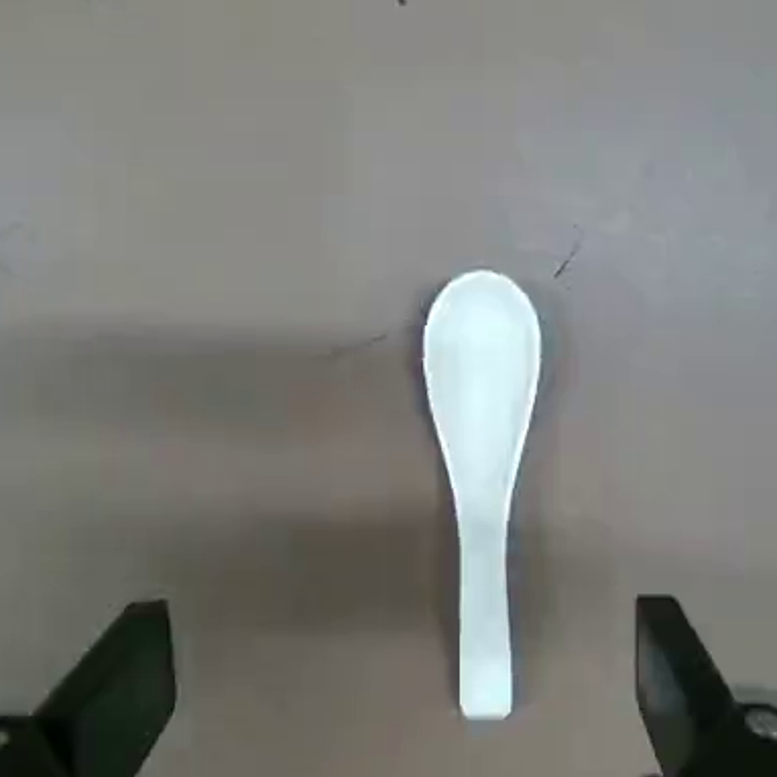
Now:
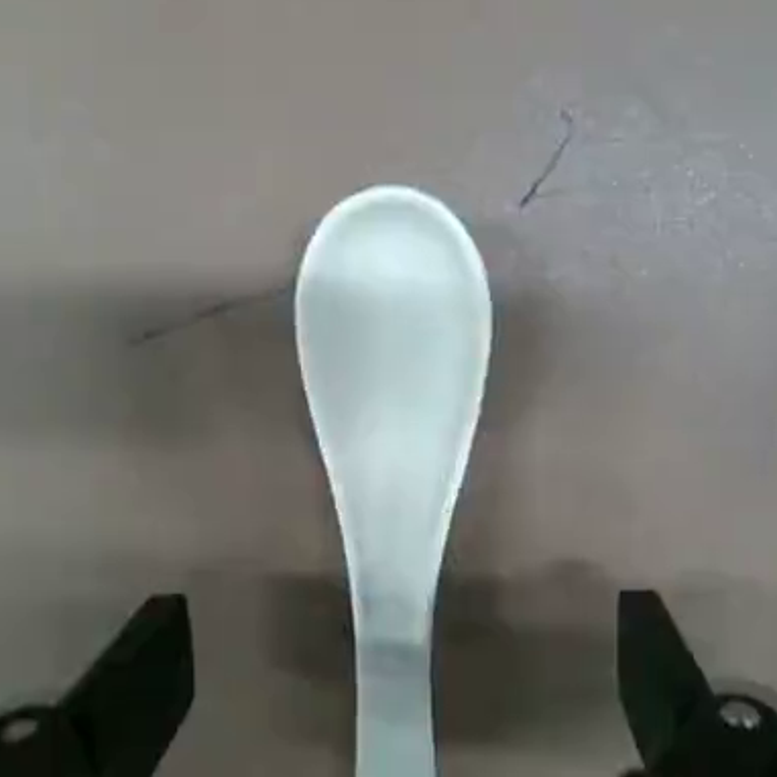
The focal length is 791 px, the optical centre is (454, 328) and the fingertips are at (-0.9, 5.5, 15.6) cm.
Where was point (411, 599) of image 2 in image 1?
[493, 524]
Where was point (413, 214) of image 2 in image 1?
[495, 288]
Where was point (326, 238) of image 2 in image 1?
[442, 304]
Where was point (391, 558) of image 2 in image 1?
[481, 500]
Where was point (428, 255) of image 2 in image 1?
[504, 315]
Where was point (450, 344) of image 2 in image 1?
[519, 373]
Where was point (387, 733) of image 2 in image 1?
[480, 610]
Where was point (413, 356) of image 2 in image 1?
[495, 376]
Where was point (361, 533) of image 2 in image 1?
[463, 490]
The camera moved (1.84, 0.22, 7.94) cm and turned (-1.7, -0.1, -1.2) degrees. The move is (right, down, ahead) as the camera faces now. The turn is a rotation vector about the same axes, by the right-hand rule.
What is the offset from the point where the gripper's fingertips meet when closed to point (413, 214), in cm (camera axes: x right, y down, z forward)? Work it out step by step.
Match in image 1: (495, 288)
Lens distortion: small
With the camera's turn undone = (495, 288) rotated by (1.7, 0.1, 1.2) degrees = (498, 265)
Parallax in x = 498 − 413 = 85 px
Pixels from centre = 498 − 454 = 44 px
Depth = (focal length × move right − pixels from centre × move ahead) / parallax = (791 × 1.84 − 44 × 7.94) / 85 = (1455.44 − 349.36) / 85 = 1106.08 / 85 = 13.0 cm
Right of the camera = (x − centre x) × depth / focal length = (413 − 454) × 13.0 / 791 = -0.7 cm
Down from the camera = (y − centre y) × depth / focal length = (214 − 328) × 13.0 / 791 = -1.9 cm
From the fingertips = (right, down, depth) − fingertips = (-0.7, -1.9, 13.0) − (-0.9, 5.5, 15.6) = (0.2, -7.4, -2.6) cm
Between the fingers? no
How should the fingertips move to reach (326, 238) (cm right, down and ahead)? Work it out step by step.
Match in image 1: (442, 304)
Lens distortion: small
With the camera's turn undone = (442, 304) rotated by (1.7, 0.1, 1.2) degrees = (444, 280)
Parallax in x = 444 − 326 = 118 px
Pixels from centre = 444 − 454 = -10 px
Depth = (focal length × move right − pixels from centre × move ahead) / parallax = (791 × 1.84 − (-10) × 7.94) / 118 = (1455.44 − (-79.4)) / 118 = 1534.84 / 118 = 13.0 cm
Right of the camera = (x − centre x) × depth / focal length = (326 − 454) × 13.0 / 791 = -2.1 cm
Down from the camera = (y − centre y) × depth / focal length = (238 − 328) × 13.0 / 791 = -1.5 cm
From the fingertips = (right, down, depth) − fingertips = (-2.1, -1.5, 13.0) − (-0.9, 5.5, 15.6) = (-1.2, -7.0, -2.6) cm
Between the fingers? no
